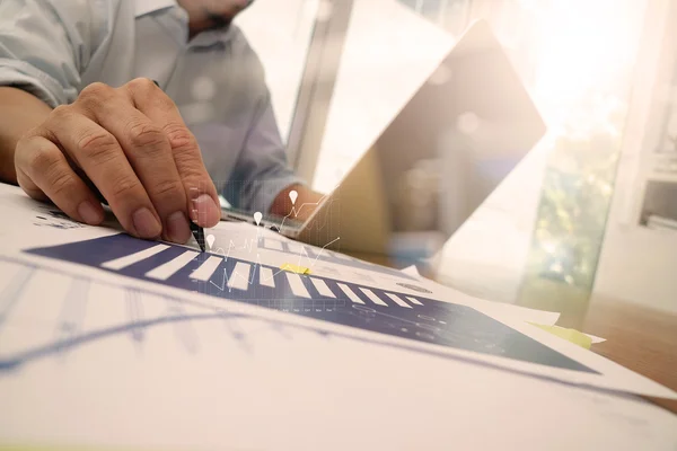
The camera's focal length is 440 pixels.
### Please tell me the depth of the pen @ (193, 227) as seen from the camera. Measure in centimetres. Just the number.
28.5

### Please tell me the depth of the laptop as seen from the camera. Measure in centimetres. Just the number.
48.4

### Please tell me the depth of pixel (475, 146) as seen from the camera. Measure in centimetres. Just the number.
51.0

### Please tell me the depth of pixel (477, 171) as seen from the camera. Measure in centimetres. Just the number.
53.5

### Please tell me the depth of pixel (76, 184) as seen from the camera. Measure in centimetres. Just the number.
26.5

### Please tell me the depth of pixel (504, 112) as seen from the camera. Measure in centimetres. Just the number.
49.9

### Based on this photo, what's the distance between pixel (475, 146) and the pen @ (193, 227) in centimetres? Just the number.
35.1

